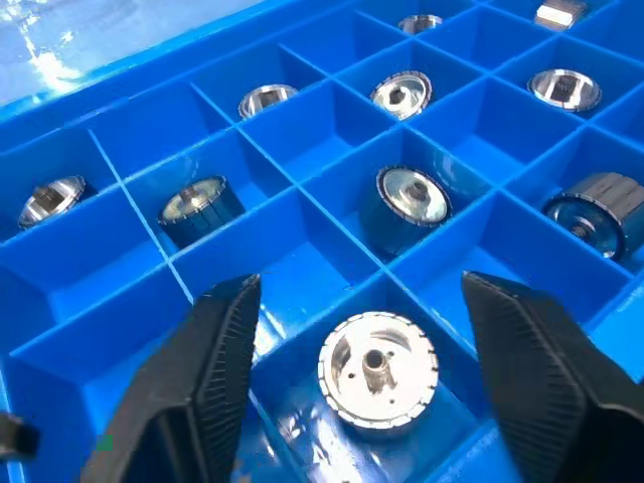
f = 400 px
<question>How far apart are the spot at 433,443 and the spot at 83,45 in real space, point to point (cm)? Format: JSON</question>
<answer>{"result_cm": 37.6}</answer>
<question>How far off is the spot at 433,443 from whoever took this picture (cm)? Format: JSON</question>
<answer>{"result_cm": 12.8}</answer>
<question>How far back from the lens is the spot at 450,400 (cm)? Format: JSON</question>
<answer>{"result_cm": 13.5}</answer>
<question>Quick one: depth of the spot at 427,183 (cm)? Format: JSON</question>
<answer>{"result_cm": 16.7}</answer>
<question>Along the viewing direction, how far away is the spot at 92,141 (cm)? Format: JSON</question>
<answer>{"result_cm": 18.9}</answer>
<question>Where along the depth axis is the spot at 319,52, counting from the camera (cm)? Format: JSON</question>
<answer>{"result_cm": 23.8}</answer>
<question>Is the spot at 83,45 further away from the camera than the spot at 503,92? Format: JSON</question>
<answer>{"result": true}</answer>
